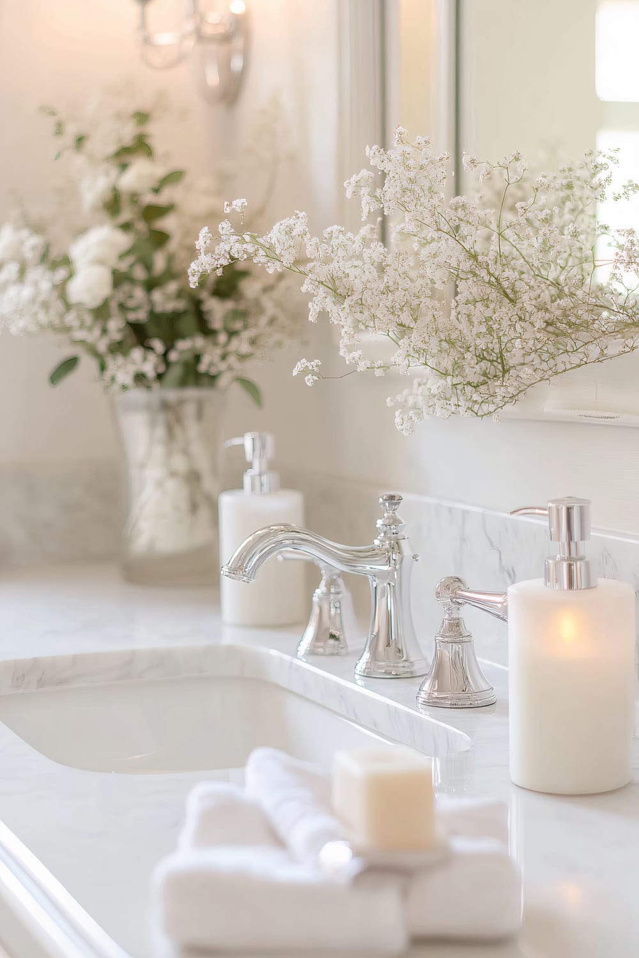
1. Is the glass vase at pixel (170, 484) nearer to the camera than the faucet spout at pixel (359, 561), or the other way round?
the faucet spout
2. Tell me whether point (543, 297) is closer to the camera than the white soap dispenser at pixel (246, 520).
yes
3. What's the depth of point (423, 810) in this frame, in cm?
around 94.1 centimetres
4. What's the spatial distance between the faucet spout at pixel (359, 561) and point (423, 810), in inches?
around 22.0 inches
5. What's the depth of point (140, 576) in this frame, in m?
around 1.919 metres
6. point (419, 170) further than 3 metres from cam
no
